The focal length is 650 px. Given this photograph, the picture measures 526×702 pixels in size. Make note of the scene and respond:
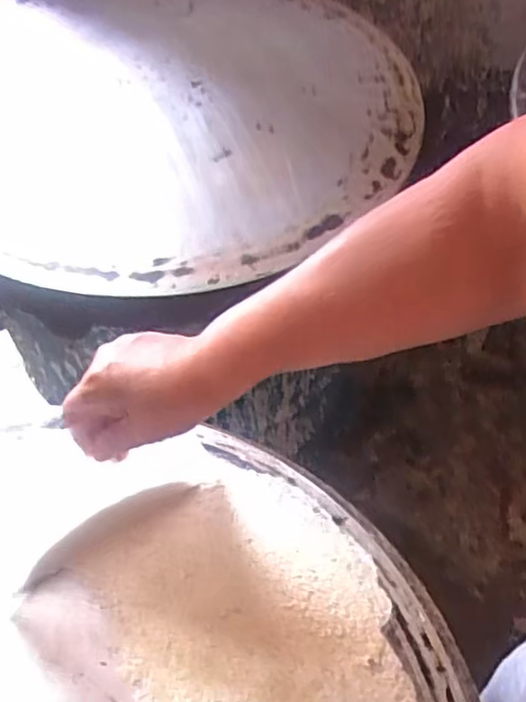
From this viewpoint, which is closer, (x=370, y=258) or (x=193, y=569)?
(x=370, y=258)

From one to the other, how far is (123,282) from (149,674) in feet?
1.219

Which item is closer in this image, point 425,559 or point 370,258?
point 370,258

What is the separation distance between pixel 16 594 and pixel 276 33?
78.3cm

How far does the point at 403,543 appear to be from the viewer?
1.307 m

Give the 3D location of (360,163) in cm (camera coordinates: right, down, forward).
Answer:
(11.4, -21.3, 78.0)

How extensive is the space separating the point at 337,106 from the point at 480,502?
0.861m

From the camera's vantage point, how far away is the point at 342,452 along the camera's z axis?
1303 millimetres

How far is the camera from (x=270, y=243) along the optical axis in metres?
0.700

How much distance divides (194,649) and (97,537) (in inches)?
4.56

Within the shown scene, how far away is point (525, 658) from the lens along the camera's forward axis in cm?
46.8

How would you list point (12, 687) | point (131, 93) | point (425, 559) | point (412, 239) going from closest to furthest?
point (412, 239) < point (12, 687) < point (131, 93) < point (425, 559)

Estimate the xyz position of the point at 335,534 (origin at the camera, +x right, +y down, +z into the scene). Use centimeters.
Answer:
(5.8, 14.8, 50.8)

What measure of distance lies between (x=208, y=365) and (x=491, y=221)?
179mm

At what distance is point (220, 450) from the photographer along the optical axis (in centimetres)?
55.9

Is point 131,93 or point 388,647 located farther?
point 131,93

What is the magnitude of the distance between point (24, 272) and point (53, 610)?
34.5 centimetres

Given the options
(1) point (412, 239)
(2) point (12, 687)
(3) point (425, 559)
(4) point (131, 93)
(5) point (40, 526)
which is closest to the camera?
(1) point (412, 239)

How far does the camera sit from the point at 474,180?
306mm

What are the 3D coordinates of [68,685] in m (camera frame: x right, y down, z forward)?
(-0.134, 0.230, 0.429)

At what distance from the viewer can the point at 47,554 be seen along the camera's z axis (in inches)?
19.04

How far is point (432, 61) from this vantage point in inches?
48.58

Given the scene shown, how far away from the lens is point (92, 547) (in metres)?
0.491
